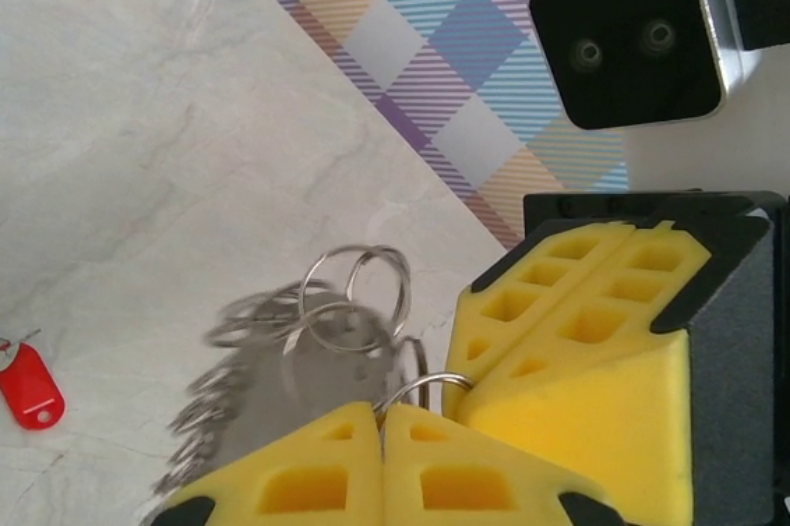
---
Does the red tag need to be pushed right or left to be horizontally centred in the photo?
right

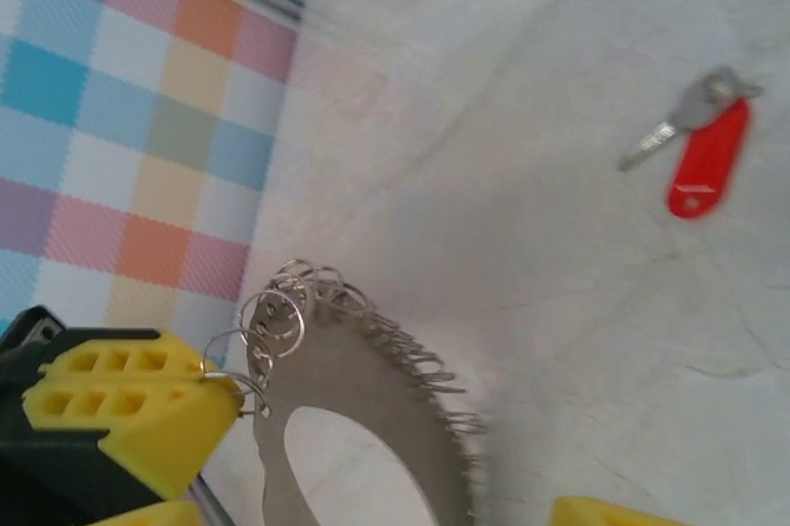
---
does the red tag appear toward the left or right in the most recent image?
right

